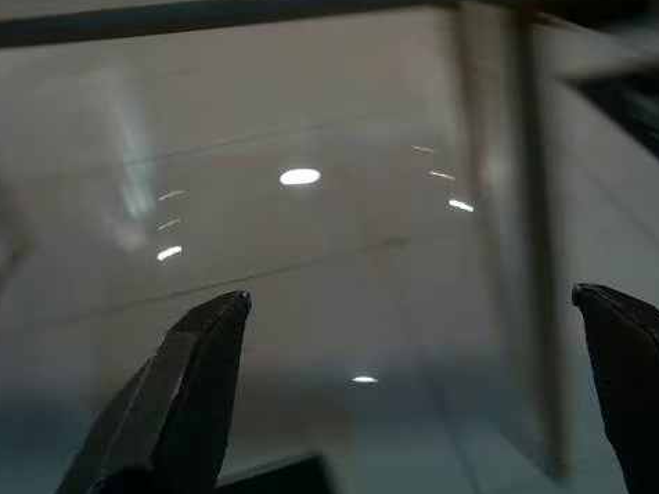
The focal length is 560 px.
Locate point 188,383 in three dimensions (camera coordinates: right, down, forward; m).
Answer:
(-0.020, 0.019, 0.081)

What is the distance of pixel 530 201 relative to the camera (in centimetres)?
58.7

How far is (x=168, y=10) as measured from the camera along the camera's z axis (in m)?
0.365

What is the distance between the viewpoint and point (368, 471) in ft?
2.954

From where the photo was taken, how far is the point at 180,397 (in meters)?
0.079

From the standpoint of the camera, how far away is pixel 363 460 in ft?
3.000

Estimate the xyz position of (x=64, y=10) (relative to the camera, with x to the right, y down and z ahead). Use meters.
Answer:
(-0.169, -0.152, 0.364)

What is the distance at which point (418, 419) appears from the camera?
3.107ft

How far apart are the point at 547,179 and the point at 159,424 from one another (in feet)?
1.860

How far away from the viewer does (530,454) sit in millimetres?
875

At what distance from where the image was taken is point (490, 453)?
2.913 ft

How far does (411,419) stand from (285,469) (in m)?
0.221

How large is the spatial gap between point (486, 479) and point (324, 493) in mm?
252

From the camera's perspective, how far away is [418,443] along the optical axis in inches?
36.15

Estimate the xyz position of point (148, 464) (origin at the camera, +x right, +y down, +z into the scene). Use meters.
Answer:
(-0.021, 0.026, 0.069)

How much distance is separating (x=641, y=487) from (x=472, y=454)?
2.886 ft
